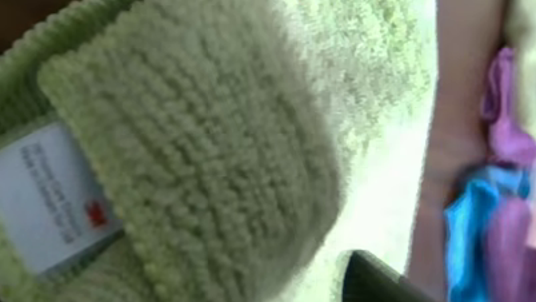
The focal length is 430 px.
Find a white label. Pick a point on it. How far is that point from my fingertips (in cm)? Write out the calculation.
Where the fingertips would meet: pixel (207, 271), depth: about 9.5 cm
White label: pixel (40, 185), depth: about 6.5 cm
Ahead = object depth - fingertip depth = 6.5 - 9.5 = -3.0 cm
Right of the fingertips: about -2.5 cm
Down from the fingertips: about -2.4 cm
Total distance = sqrt(ahead^2 + right^2 + down^2) = sqrt((-3.0)^2 + (-2.5)^2 + (-2.4)^2) = 4.6 cm
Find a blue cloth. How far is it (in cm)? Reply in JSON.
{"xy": [494, 183], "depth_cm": 41.4}
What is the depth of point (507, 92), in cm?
41.1
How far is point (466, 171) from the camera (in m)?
0.41
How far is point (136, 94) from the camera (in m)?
0.06
